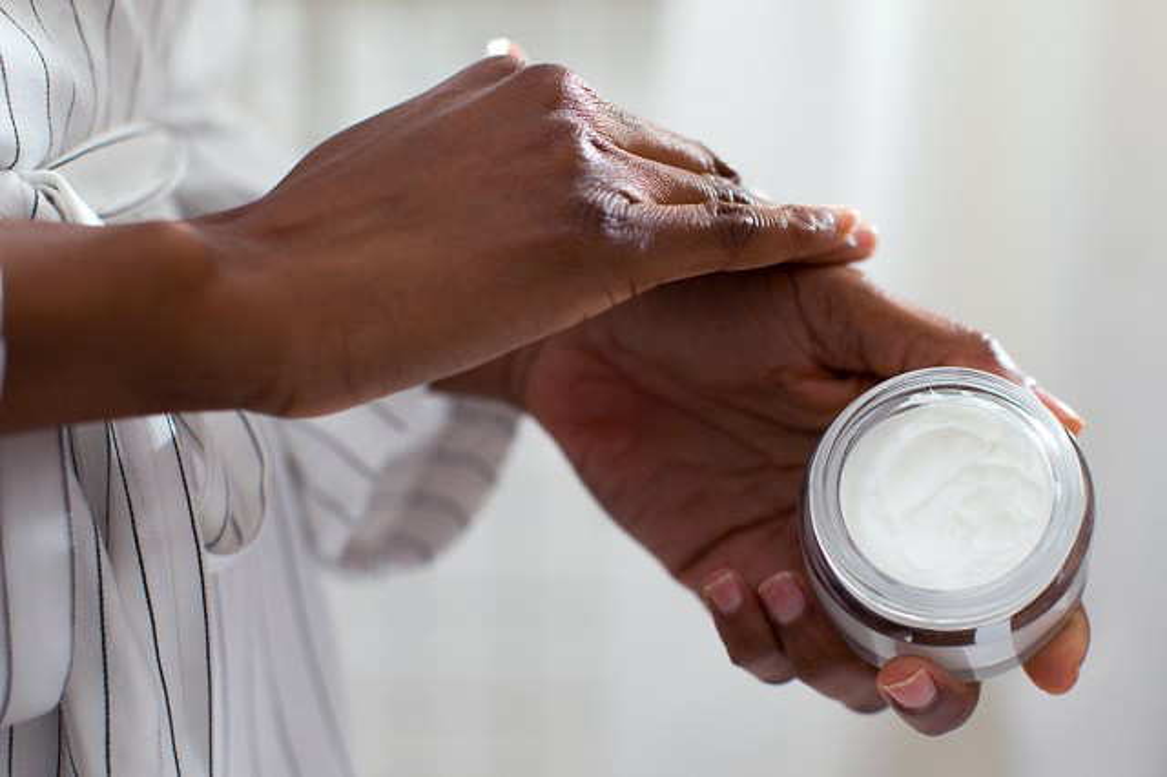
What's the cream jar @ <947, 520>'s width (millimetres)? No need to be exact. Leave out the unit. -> 68
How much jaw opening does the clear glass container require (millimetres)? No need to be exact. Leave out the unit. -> 67
